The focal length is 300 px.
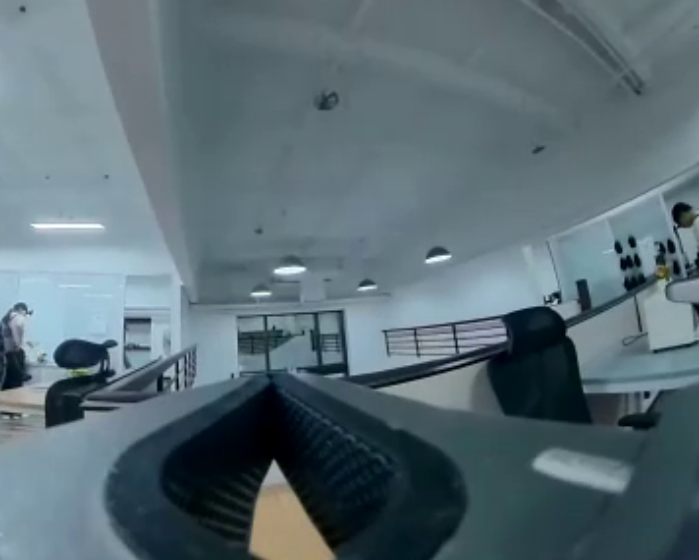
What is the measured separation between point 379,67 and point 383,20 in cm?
53.0

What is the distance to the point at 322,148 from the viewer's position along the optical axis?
3.612 meters

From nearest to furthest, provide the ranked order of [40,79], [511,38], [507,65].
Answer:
[40,79] < [511,38] < [507,65]

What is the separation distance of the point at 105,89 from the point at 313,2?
7.475ft

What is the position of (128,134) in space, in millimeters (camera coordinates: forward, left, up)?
(1067, 1059, 706)

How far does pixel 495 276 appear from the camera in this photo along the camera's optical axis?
6.263m

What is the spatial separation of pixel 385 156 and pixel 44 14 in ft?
14.030

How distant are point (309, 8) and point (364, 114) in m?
1.472

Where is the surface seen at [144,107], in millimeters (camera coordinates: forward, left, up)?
(940, 866, 753)

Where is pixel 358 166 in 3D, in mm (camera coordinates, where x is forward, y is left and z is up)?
(4156, -176, 1633)

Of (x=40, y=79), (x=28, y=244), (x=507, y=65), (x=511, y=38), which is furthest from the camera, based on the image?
(x=28, y=244)

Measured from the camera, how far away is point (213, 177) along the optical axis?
11.917 feet

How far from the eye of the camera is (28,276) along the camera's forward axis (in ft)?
10.656

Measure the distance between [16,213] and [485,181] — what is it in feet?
28.199

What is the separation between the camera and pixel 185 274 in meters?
4.087

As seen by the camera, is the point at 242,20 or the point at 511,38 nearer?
the point at 242,20

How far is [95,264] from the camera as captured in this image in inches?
158.34

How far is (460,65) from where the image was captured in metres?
2.748

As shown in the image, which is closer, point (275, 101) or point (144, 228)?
point (275, 101)

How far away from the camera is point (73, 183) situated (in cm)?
311.2

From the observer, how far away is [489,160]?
15.397 ft

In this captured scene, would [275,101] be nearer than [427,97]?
Yes

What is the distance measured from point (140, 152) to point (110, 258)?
14.230 feet
